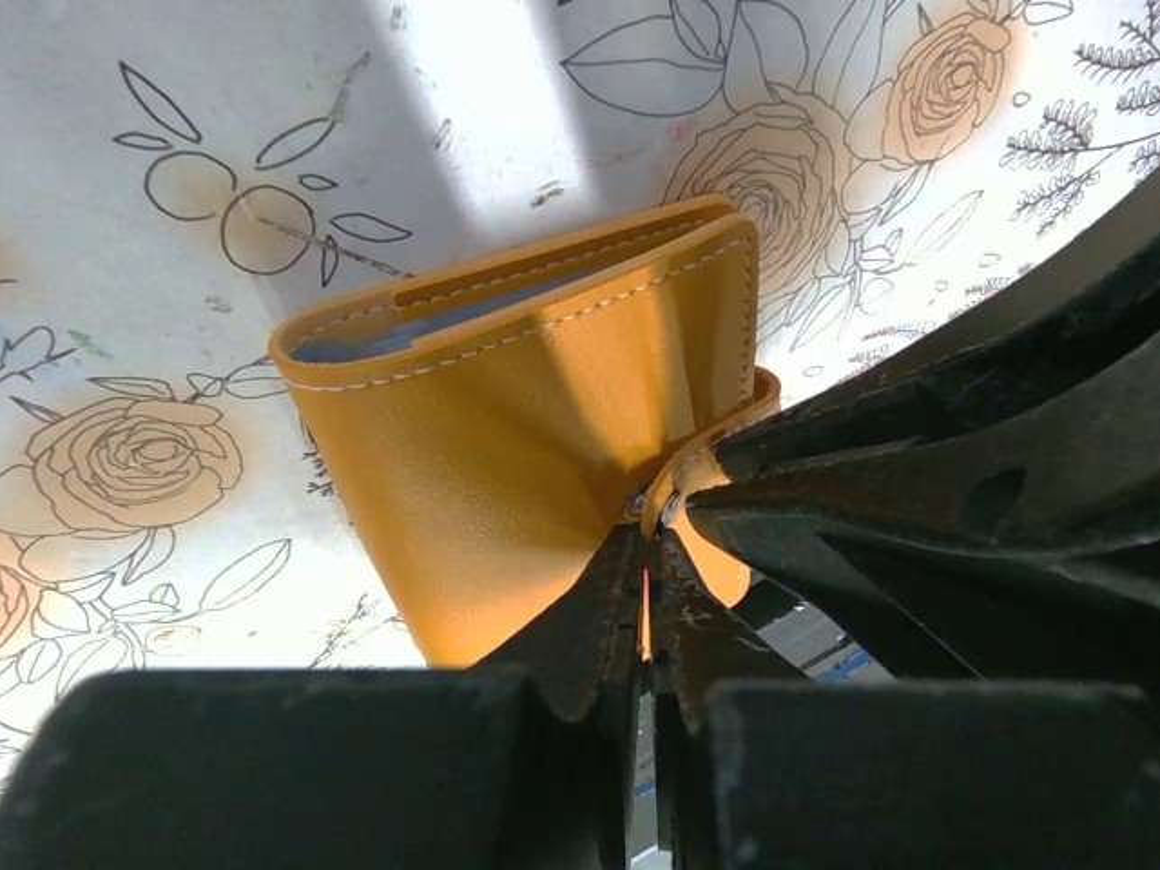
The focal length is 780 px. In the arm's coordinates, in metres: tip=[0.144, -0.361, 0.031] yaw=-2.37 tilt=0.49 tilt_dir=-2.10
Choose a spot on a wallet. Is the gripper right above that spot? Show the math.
Wallet: at (519, 385)
Where the gripper would land: (598, 473)
Offset right in the image ≈ -0.020 m
Offset up in the image ≈ 0.046 m
Image right, in the arm's axes = (cos(yaw), sin(yaw)) = (cos(-2.37), sin(-2.37)) = (-0.717, -0.697)
Image up, in the arm's axes = (-sin(yaw), cos(yaw)) = (0.697, -0.717)
Move = offset right · image right + offset up · image up = -0.020 · (-0.717, -0.697) + 0.046 · (0.697, -0.717) = (0.046, -0.019) m
Goal = tip + move = (0.144, -0.361) + (0.046, -0.019) = (0.190, -0.380) m
Distance to move = √(0.046² + (-0.019)²) = 0.050 m
Lined up (within 0.02 m)? 0.050 ≥ 0.02, so no
